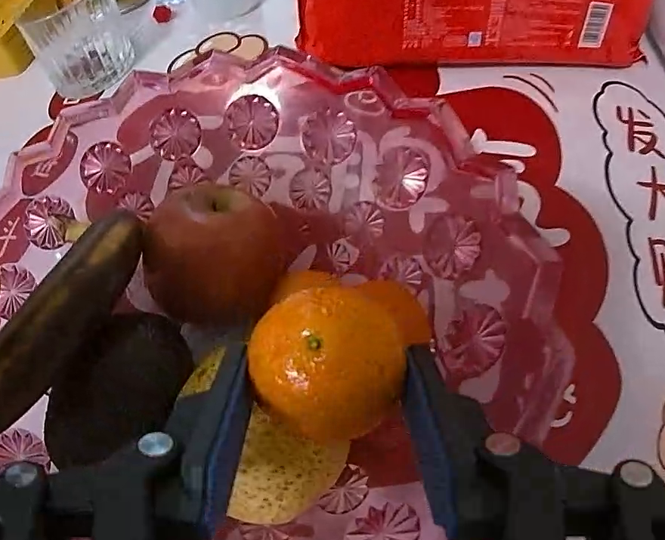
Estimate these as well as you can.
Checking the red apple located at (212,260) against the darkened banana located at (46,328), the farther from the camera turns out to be the red apple.
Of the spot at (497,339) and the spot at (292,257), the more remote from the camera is the spot at (292,257).
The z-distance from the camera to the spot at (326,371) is 10 cm.
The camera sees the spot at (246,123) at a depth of 23 cm.
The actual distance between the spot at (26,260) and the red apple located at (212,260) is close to 11 cm.
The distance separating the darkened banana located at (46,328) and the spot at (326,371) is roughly 10 cm.
